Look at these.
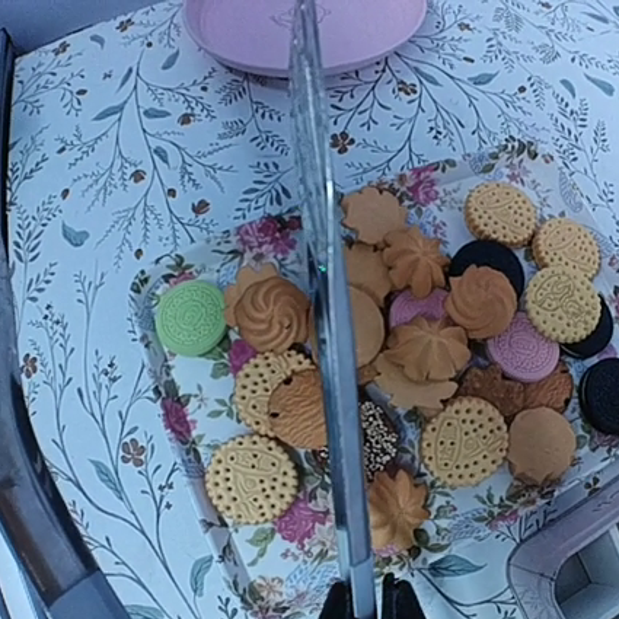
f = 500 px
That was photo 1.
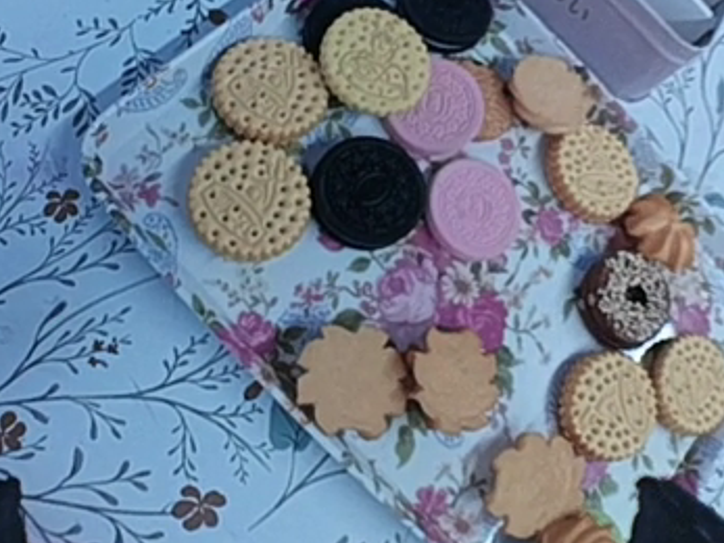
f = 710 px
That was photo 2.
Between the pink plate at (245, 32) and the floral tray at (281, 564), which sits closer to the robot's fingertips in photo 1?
the floral tray
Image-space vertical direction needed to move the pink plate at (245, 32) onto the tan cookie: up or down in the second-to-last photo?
down
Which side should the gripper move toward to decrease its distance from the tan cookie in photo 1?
right
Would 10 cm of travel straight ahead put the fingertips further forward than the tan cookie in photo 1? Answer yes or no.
no
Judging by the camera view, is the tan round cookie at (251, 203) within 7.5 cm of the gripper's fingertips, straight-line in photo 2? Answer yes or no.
no
